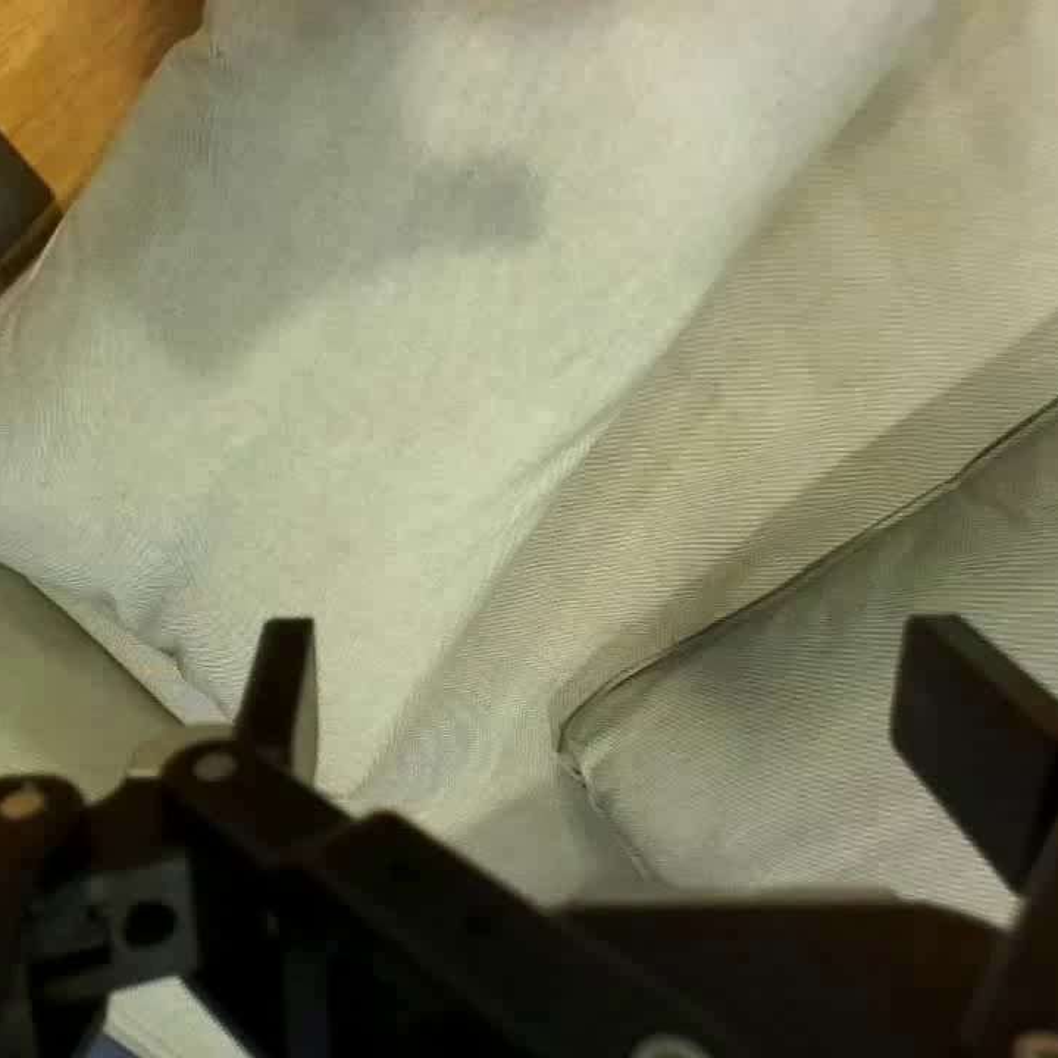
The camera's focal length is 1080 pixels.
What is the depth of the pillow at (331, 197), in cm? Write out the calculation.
Physical size ~ 29.1 cm
Opposite edges: (160, 70), (614, 407)
Apparent size = sqrt((614 - 160)**2 + (407 - 70)**2) = 565 px
Distance from the camera = focal length * physical size / apparent size = 1080 * 29.1 / 565 = 55.6 cm
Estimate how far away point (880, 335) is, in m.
0.798
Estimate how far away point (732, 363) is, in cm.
79.4
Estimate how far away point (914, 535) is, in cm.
84.3
